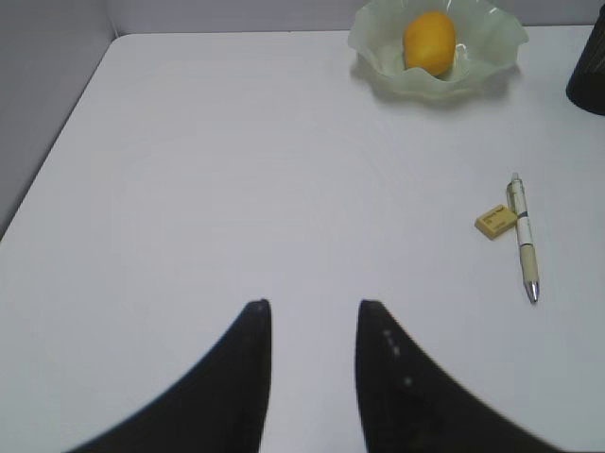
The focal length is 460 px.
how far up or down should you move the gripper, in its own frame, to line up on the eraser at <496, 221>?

Down 89 mm.

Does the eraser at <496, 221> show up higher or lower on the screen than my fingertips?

Higher.

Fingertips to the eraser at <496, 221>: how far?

353 mm.

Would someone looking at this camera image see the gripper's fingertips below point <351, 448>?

No.

